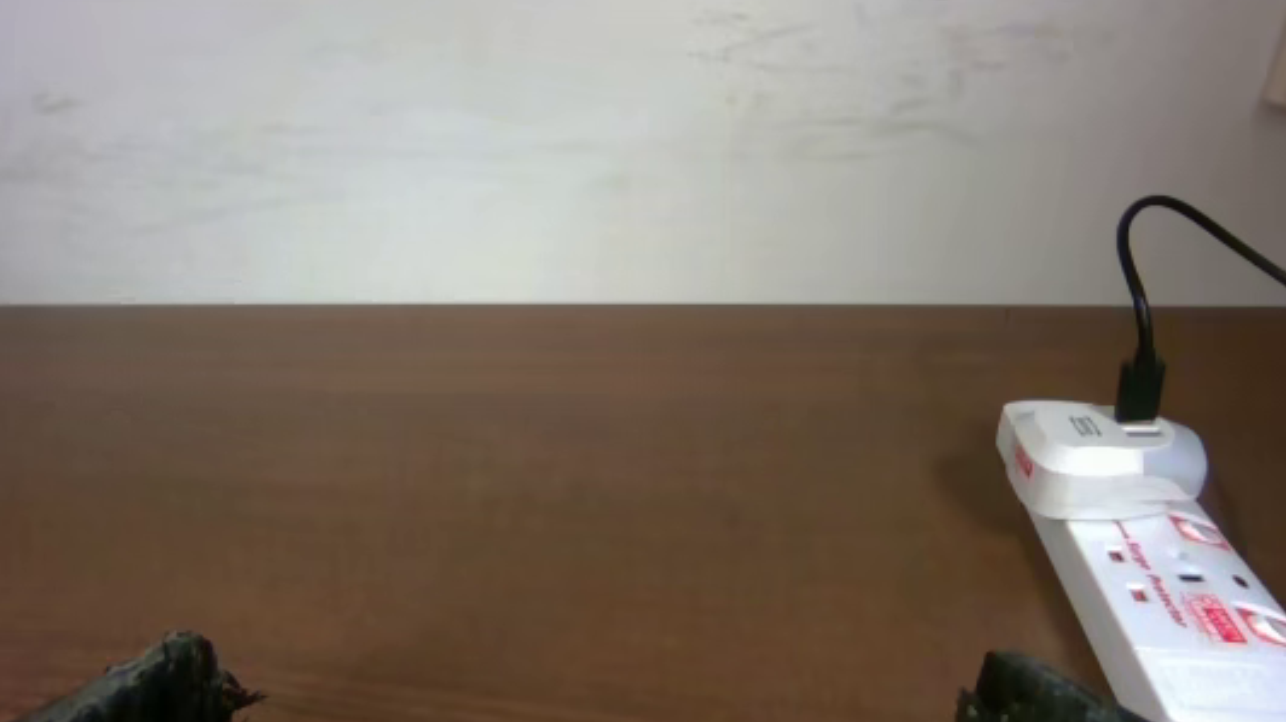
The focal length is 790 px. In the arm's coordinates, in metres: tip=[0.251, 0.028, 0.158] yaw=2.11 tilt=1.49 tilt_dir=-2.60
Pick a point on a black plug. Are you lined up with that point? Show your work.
Black plug: at (1137, 399)
Going straight down, the gripper lands: below the picture
Gap right in the picture: about 0.220 m
Gap up in the picture: about 0.225 m
Picture right, in the arm's axes = (cos(yaw), sin(yaw)) = (cos(2.11), sin(2.11)) = (-0.513, 0.858)
Picture up, in the arm's axes = (-sin(yaw), cos(yaw)) = (-0.858, -0.513)
Move = gap right * picture right + gap up * picture up = 0.220 * (-0.513, 0.858) + 0.225 * (-0.858, -0.513) = (-0.306, 0.073) m
Target = tip + move = (0.251, 0.028) + (-0.306, 0.073) = (-0.055, 0.101) m
Distance to move = sqrt((-0.306)^2 + 0.073^2) = 0.315 m
Lined up (within 0.02 m)? 0.315 >= 0.02, so no
